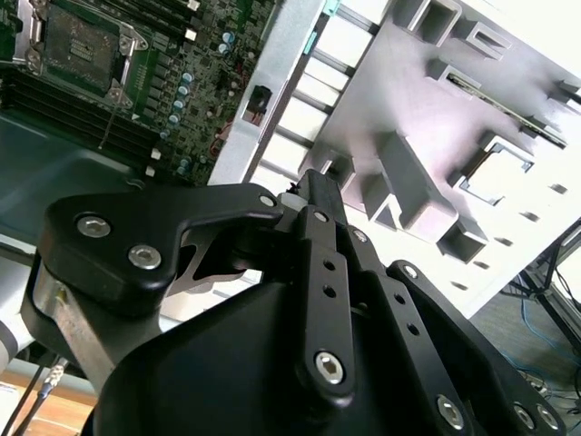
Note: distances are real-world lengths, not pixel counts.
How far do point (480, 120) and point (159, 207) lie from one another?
0.343m

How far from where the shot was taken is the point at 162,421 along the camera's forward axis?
0.166 feet

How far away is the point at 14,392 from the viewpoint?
1.564 ft

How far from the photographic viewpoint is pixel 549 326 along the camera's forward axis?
1629 mm

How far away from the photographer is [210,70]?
0.314m

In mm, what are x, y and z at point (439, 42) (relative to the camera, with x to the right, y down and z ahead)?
(115, -133, 273)

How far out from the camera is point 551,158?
1.184 ft

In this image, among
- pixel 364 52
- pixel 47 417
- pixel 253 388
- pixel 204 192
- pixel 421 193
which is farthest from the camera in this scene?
pixel 47 417

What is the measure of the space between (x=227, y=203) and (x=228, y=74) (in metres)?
0.246

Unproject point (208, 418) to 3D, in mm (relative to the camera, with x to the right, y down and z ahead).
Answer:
(-12, 30, 54)

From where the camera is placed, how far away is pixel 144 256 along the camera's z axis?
7.4cm

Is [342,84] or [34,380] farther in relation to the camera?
[34,380]

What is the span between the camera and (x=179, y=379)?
0.186ft

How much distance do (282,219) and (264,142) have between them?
9.56 inches

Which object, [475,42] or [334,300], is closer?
[334,300]

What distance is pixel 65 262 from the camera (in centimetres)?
6.9

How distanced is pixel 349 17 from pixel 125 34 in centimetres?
19.0

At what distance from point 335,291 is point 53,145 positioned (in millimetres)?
358

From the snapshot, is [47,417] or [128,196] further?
[47,417]

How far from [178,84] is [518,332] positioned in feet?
6.222

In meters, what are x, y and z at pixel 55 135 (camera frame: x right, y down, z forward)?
(-0.229, -0.079, 0.350)

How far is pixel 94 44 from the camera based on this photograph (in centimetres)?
30.4

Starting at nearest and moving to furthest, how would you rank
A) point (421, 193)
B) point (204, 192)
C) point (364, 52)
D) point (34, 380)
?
point (204, 192) → point (421, 193) → point (364, 52) → point (34, 380)
